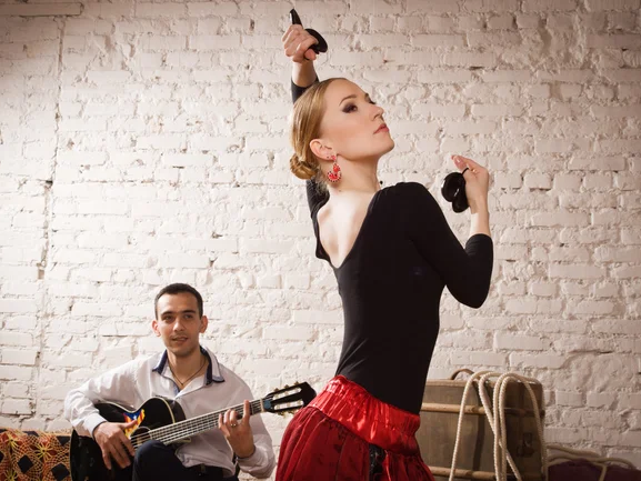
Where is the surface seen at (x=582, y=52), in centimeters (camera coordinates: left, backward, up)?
(-132, -360, 95)

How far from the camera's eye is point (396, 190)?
4.21ft

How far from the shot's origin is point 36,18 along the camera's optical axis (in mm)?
4082

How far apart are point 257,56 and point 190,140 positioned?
581mm

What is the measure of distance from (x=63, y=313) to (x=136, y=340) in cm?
44

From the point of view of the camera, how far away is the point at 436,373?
343cm

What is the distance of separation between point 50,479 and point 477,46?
2.90m

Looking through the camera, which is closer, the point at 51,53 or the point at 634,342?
the point at 634,342

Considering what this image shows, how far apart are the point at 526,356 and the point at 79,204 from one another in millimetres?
2460

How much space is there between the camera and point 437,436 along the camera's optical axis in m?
2.82

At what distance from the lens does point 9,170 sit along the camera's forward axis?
157 inches

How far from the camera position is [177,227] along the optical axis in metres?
3.77

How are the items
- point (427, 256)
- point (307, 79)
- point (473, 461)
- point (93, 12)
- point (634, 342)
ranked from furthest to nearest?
point (93, 12) > point (634, 342) > point (473, 461) > point (307, 79) > point (427, 256)

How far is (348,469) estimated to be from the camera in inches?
45.6

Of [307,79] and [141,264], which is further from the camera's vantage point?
[141,264]

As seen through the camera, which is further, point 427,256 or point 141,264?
point 141,264

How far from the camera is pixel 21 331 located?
381cm

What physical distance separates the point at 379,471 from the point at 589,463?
2287mm

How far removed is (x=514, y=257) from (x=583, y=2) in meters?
1.36

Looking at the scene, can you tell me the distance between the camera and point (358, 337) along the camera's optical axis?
1259mm

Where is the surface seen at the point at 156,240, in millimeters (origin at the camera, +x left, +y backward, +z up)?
(872, -3775, 0)

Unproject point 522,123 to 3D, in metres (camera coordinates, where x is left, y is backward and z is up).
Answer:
(-1.01, -3.58, 0.58)

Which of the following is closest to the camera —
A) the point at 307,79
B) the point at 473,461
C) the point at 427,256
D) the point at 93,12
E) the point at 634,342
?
the point at 427,256
